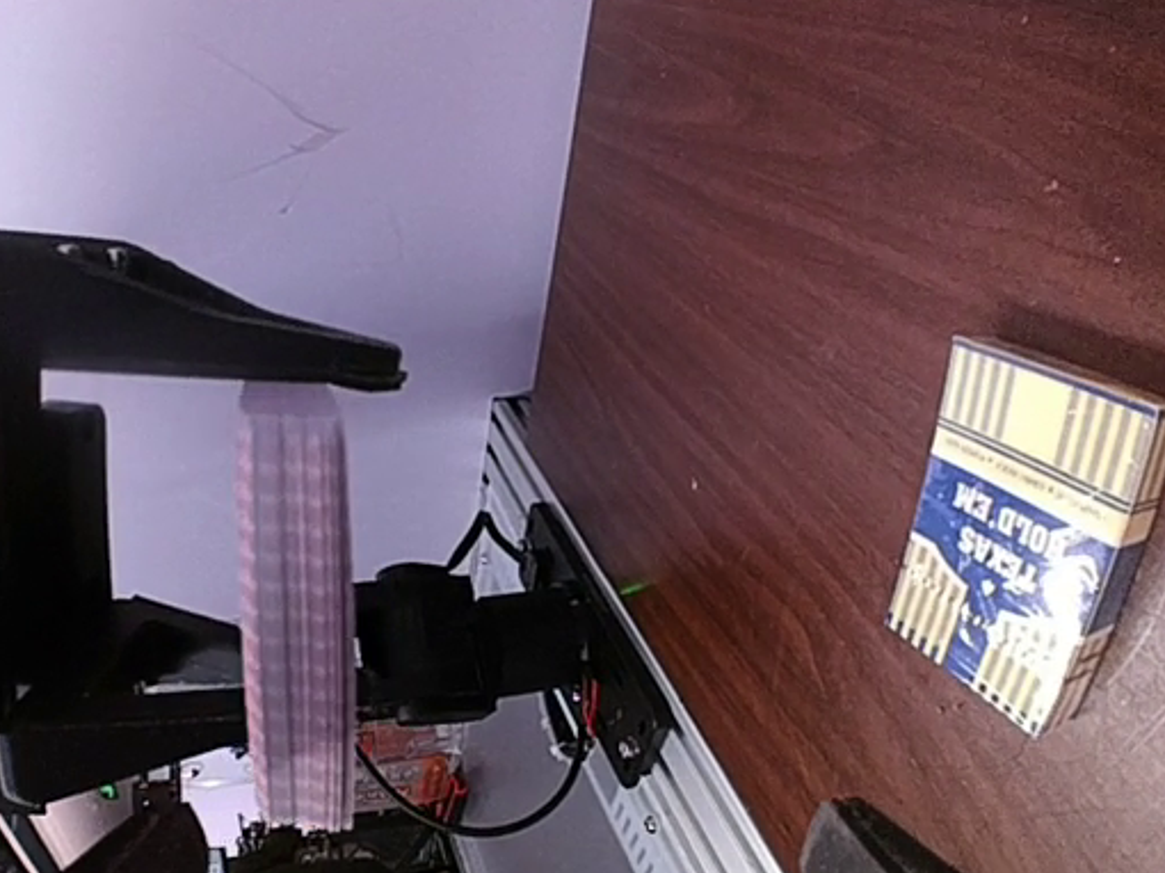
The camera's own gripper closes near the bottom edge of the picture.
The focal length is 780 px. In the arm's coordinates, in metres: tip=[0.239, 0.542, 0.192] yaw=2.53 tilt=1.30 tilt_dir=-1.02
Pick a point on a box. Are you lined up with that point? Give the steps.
Box: pixel (1047, 460)
Spot straight below the gripper: (1157, 647)
Error right in the image ≈ -0.026 m
Error up in the image ≈ 0.046 m
Image right, in the arm's axes = (cos(yaw), sin(yaw)) = (cos(2.53), sin(2.53)) = (-0.819, 0.574)
Image up, in the arm's axes = (-sin(yaw), cos(yaw)) = (-0.574, -0.819)
Move = error right × image right + error up × image up = -0.026 × (-0.819, 0.574) + 0.046 × (-0.574, -0.819) = (-0.005, -0.053) m
Target = tip + move = (0.239, 0.542) + (-0.005, -0.053) = (0.234, 0.489) m
Distance to move = √((-0.005)² + (-0.053)²) = 0.053 m
Lined up (within 0.02 m)? 0.053 ≥ 0.02, so no
